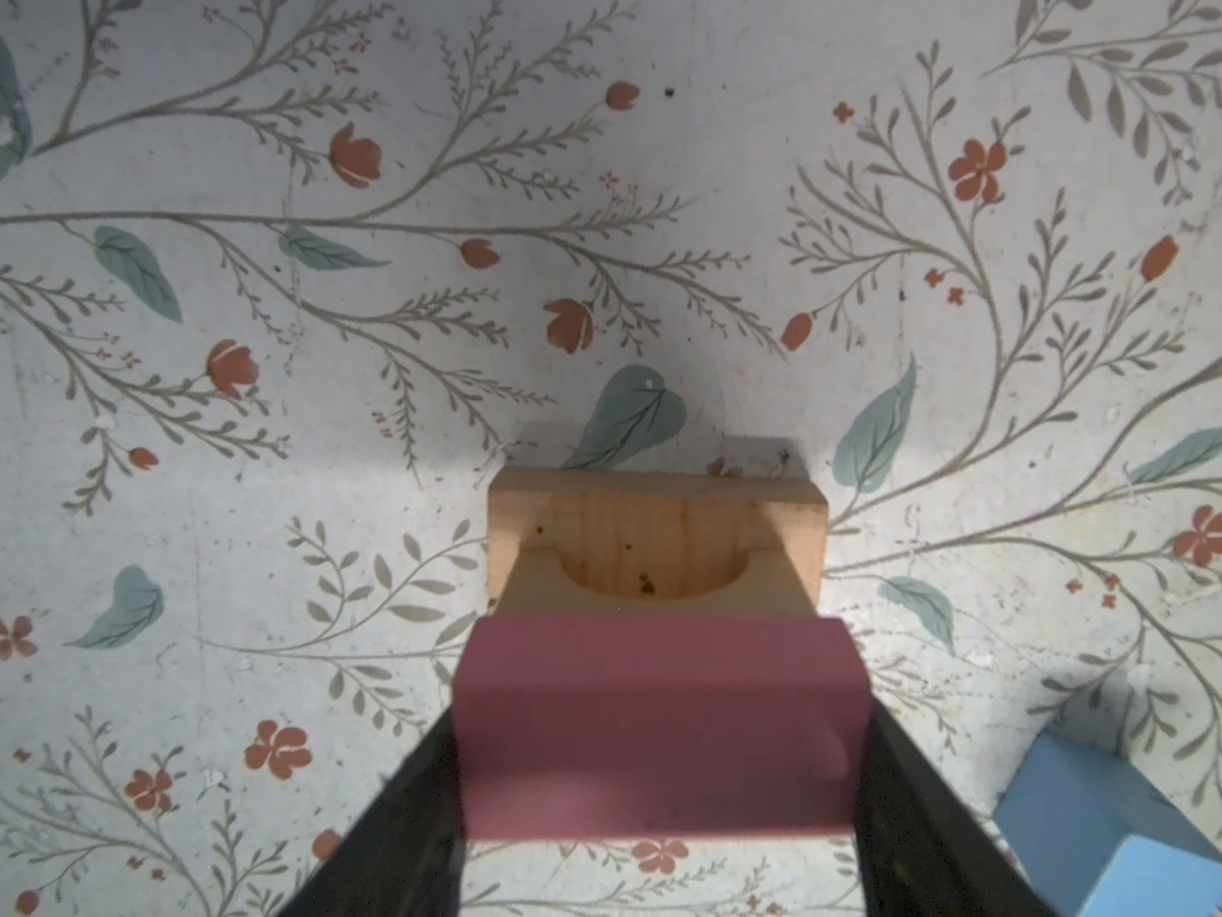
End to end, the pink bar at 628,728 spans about 6 cm.
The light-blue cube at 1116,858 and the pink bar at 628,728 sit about 13 cm from each other.
